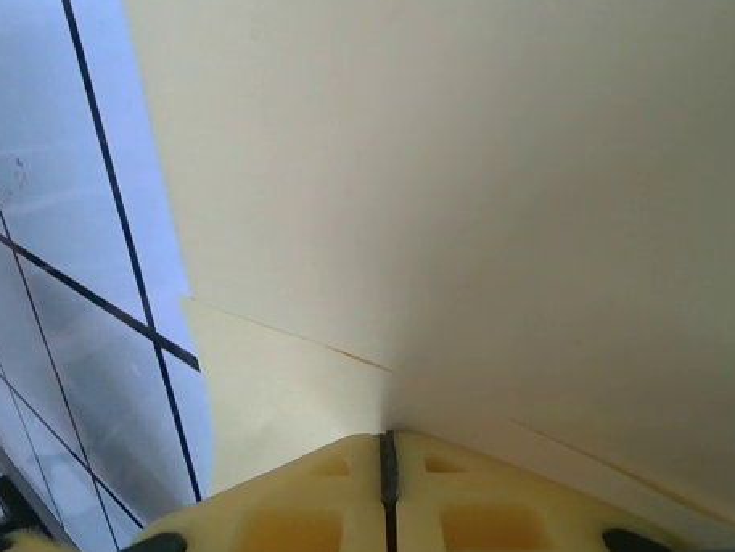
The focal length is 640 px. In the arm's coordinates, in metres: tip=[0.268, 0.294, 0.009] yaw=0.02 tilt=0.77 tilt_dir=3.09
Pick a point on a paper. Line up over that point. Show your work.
Paper: pixel (509, 127)
Spot straight below the gripper: (400, 459)
Gap right in the picture ≈ 0.016 m
Gap up in the picture ≈ 0.053 m
Picture right, in the arm's axes = (cos(yaw), sin(yaw)) = (cos(0.02), sin(0.02)) = (1.000, 0.020)
Picture up, in the arm's axes = (-sin(yaw), cos(yaw)) = (-0.020, 1.000)
Move = gap right × picture right + gap up × picture up = 0.016 × (1.000, 0.020) + 0.053 × (-0.020, 1.000) = (0.015, 0.053) m
Target = tip + move = (0.268, 0.294) + (0.015, 0.053) = (0.283, 0.347) m
Length of the move = √(0.015² + 0.053²) = 0.055 m
Lined up to begin with (within 0.02 m)? 0.055 ≥ 0.02, so no
